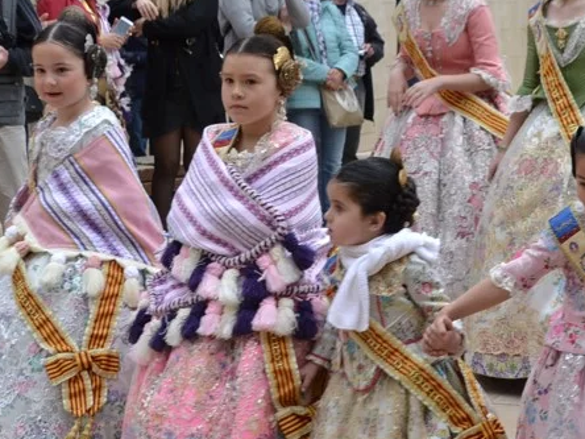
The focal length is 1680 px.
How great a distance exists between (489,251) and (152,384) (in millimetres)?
2440

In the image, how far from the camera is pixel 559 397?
4287 mm

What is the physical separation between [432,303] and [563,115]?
2.37 metres

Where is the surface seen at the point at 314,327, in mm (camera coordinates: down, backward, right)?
(301, -4701, 61)

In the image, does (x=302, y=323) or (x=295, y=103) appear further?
(x=295, y=103)

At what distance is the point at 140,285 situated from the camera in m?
5.15

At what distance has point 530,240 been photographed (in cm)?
671

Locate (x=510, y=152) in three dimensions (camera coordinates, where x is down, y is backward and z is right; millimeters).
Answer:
(-275, -6847, 891)

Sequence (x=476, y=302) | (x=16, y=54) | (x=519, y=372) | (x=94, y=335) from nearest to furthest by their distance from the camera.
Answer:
1. (x=476, y=302)
2. (x=94, y=335)
3. (x=519, y=372)
4. (x=16, y=54)

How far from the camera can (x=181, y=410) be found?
4.70 meters

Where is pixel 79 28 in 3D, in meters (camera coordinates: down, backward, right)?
(-0.60, -5.32, -0.67)

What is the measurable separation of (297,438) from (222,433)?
207 mm

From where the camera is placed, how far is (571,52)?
668 cm

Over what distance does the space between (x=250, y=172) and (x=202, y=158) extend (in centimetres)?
16

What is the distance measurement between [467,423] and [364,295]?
43 centimetres

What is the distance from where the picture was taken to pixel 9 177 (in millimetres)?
8745

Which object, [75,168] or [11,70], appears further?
[11,70]

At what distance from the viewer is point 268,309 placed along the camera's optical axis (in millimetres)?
4675

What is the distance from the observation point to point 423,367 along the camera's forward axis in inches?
175

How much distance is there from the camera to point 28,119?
949 cm

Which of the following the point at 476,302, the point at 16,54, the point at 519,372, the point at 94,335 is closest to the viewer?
the point at 476,302

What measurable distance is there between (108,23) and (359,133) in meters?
2.17

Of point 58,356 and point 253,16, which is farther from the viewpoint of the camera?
point 253,16
